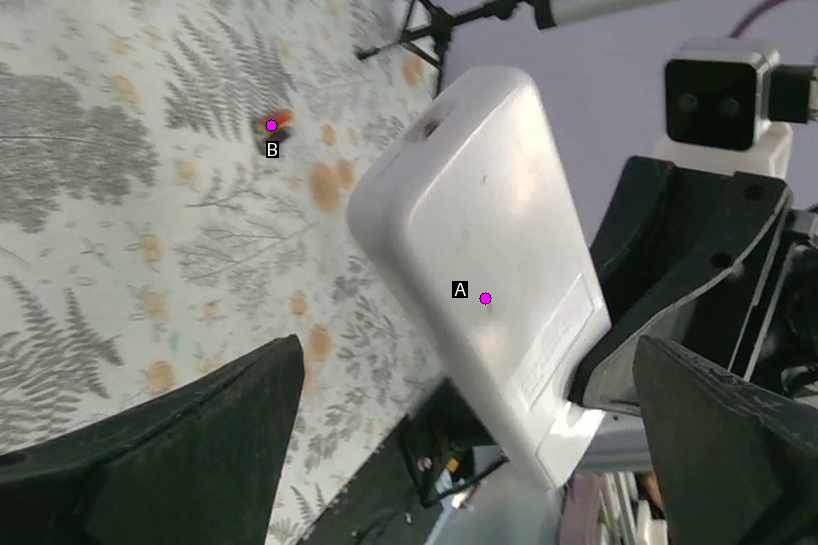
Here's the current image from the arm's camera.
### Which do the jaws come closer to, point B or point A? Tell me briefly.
Point A is the nearer one.

